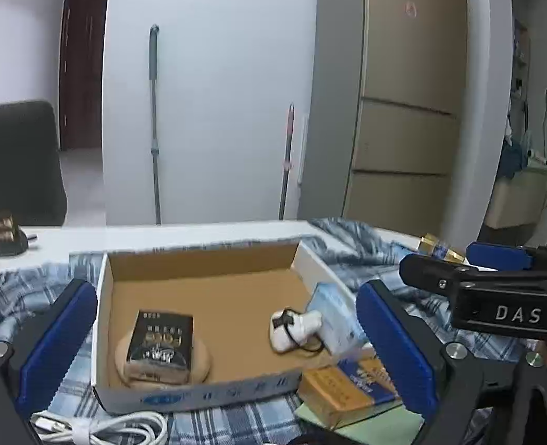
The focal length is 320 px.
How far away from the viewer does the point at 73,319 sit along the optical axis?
0.082 meters

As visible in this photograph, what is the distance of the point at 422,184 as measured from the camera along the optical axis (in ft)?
3.909

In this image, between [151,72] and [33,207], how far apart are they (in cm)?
73.4

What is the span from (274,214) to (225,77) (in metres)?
0.709

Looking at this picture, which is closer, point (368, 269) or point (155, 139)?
point (368, 269)

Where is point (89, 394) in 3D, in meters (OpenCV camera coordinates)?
(-0.141, 0.145, 0.201)

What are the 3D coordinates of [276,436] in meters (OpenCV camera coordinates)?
(0.008, 0.163, 0.204)

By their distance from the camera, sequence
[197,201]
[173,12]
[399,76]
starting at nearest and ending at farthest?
[399,76] → [173,12] → [197,201]

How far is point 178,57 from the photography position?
1.191 m

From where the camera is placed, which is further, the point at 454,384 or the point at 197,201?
the point at 197,201

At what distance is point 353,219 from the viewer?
3.824 ft

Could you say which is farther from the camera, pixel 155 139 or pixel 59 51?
pixel 59 51

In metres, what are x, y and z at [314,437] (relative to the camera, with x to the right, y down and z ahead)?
(0.036, 0.160, 0.199)

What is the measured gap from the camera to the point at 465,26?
0.951 m

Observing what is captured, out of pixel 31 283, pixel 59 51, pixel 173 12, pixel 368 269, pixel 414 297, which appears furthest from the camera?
pixel 59 51

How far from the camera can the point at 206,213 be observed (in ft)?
4.990

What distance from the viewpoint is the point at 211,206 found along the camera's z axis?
1512 mm

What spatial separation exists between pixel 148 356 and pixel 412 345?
7.57 inches

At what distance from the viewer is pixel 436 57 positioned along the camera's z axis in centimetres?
97.3

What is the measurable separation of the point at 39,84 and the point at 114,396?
3658mm

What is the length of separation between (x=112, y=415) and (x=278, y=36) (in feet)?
4.790

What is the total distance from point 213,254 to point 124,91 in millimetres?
1152

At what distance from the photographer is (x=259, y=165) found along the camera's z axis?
1498mm
